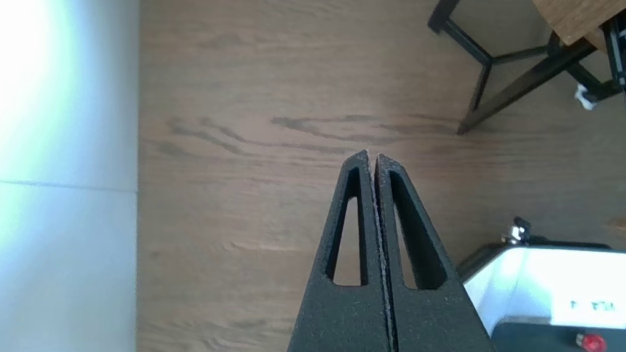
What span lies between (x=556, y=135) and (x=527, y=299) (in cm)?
41.6

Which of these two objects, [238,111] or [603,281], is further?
[238,111]

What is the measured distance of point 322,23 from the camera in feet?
2.667

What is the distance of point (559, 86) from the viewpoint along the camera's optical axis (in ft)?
2.549

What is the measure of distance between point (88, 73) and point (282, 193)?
1.260 ft

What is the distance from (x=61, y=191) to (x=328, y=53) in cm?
52.0

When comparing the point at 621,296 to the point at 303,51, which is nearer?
the point at 621,296

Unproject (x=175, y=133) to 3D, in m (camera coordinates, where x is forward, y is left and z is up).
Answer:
(0.819, 0.272, 0.085)

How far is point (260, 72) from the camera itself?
0.816 m

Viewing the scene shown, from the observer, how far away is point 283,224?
2.664 ft

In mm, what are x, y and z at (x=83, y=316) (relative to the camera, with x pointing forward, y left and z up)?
(636, 350, -215)

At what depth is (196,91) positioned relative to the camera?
2.688ft

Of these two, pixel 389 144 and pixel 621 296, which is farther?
pixel 389 144

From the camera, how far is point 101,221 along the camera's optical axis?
687 millimetres

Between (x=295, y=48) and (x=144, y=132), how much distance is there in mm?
343

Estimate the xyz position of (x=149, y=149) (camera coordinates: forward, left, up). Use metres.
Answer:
(0.821, 0.323, 0.052)

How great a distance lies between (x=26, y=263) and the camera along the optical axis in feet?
1.696

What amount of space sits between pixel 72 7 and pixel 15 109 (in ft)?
0.659

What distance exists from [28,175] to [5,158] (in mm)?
41

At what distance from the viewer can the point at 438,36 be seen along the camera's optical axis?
80.1cm

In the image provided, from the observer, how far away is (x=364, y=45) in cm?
80.9
